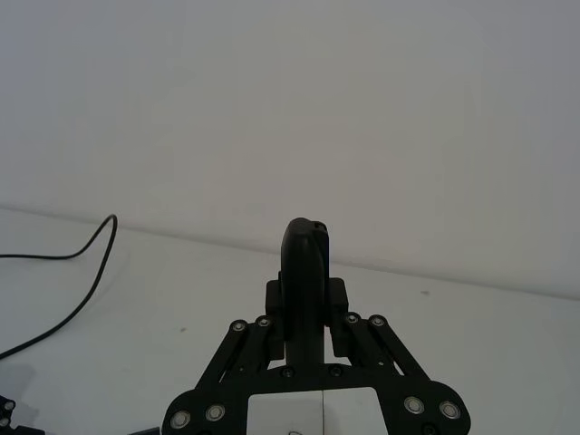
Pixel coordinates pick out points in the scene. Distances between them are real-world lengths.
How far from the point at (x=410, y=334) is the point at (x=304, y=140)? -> 28.1 cm
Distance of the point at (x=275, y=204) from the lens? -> 54.1 cm
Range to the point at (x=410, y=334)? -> 41.2 cm
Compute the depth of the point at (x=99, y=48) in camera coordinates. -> 49.4 cm
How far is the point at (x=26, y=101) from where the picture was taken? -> 56.1 cm
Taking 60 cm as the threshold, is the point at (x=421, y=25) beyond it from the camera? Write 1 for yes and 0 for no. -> 0
